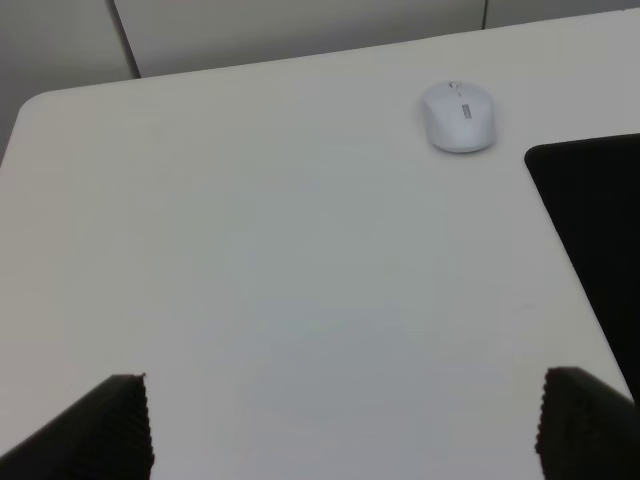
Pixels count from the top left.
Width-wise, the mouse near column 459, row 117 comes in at 6.0 centimeters.
